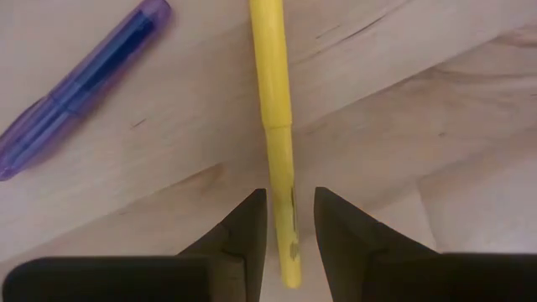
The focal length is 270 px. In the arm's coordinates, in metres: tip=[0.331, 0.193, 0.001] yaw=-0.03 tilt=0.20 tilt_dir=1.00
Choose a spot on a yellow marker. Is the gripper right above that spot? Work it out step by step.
Yellow marker: at (284, 219)
Where the gripper would land: (290, 196)
Gap right in the picture ≈ -0.003 m
Gap up in the picture ≈ -0.010 m
Picture right, in the arm's axes = (cos(yaw), sin(yaw)) = (cos(-0.03), sin(-0.03)) = (1.000, -0.030)
Picture up, in the arm's axes = (-sin(yaw), cos(yaw)) = (0.030, 1.000)
Move = gap right * picture right + gap up * picture up = -0.003 * (1.000, -0.030) + (-0.010) * (0.030, 1.000) = (-0.003, -0.010) m
Goal = tip + move = (0.331, 0.193) + (-0.003, -0.010) = (0.328, 0.183) m
Length of the move = sqrt((-0.003)^2 + (-0.010)^2) = 0.010 m
Lined up (within 0.02 m)? 0.010 < 0.02, so yes
